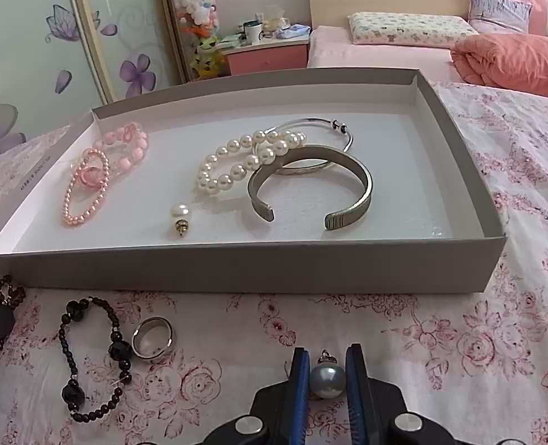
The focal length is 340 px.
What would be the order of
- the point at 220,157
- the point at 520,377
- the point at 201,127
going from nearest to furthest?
the point at 520,377
the point at 220,157
the point at 201,127

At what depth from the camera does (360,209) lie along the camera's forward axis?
0.550 feet

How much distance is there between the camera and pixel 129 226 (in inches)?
8.00

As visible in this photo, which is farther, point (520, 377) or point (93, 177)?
point (93, 177)

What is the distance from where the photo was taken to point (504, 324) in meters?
0.11

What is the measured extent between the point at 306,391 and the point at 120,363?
0.09 metres

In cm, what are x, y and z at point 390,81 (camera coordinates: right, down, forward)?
(9.2, -12.1, 26.0)

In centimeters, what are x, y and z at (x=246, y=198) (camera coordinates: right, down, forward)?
(-1.6, -1.4, 19.9)

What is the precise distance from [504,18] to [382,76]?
1.94 meters

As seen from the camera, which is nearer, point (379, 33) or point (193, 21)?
point (379, 33)

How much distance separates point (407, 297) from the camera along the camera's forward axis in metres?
0.13

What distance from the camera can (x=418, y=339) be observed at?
11.9 cm

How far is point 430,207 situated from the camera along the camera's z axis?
0.17 m

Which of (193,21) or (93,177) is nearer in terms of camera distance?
(93,177)

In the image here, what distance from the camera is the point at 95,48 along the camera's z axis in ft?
4.09

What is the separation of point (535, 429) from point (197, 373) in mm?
133

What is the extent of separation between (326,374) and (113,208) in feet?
0.60

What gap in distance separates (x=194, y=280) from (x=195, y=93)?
21.4 centimetres

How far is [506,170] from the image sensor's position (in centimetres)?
18.9

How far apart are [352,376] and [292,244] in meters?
0.05

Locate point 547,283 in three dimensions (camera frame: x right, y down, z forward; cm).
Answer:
(12.6, 2.5, 12.2)

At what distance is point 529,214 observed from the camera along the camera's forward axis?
157 mm

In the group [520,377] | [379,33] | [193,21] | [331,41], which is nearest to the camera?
[520,377]
